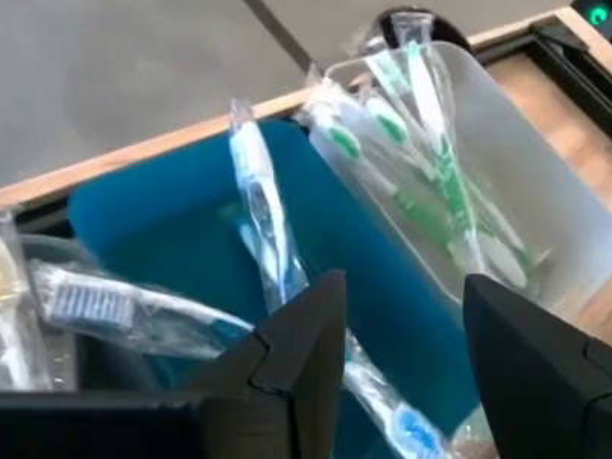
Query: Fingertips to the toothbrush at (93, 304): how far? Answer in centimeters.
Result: 12.6 cm
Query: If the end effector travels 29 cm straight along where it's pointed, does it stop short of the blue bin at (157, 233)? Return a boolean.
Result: false
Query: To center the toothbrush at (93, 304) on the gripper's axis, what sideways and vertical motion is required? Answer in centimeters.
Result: 10.7 cm left and 3.5 cm down
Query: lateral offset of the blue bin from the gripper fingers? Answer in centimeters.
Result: 12.7 cm left
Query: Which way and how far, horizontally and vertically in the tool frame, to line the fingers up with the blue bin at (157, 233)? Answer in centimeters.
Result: 12.7 cm left and 4.8 cm down
